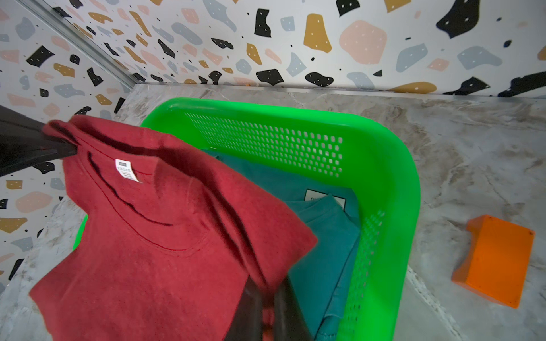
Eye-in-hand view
Figure out whether pixel (153,299) or pixel (221,78) is nearer the camera. Tell me briefly. Pixel (153,299) is the nearer one.
please estimate depth for pixel (206,325)
Tell me briefly. The depth is 15.5 centimeters.
Give me the depth of pixel (397,126). Tell me briefly. Approximately 25.0 centimeters.
